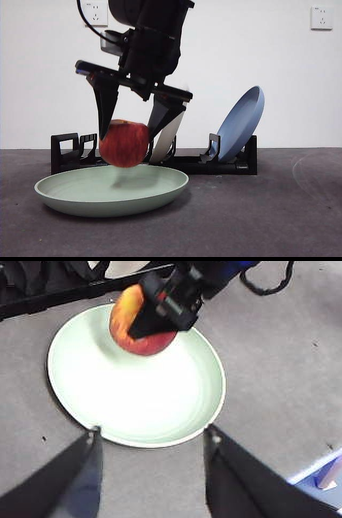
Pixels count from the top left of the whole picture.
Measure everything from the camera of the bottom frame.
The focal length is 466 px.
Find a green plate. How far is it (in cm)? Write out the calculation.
Position in the image: (86, 382)
Edge pixels: (48, 352), (220, 407)
Span in the image = √((220 − 48)² + (407 − 352)²) = 181 px
Physical span ≈ 19.8 cm
Depth = focal length × physical span ÷ span in the image = 466 × 19.8 ÷ 181 = 51.0 cm
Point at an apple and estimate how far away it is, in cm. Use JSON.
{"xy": [126, 316], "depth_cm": 47.7}
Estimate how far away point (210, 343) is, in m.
0.604
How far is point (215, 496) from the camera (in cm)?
11.6
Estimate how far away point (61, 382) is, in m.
0.496
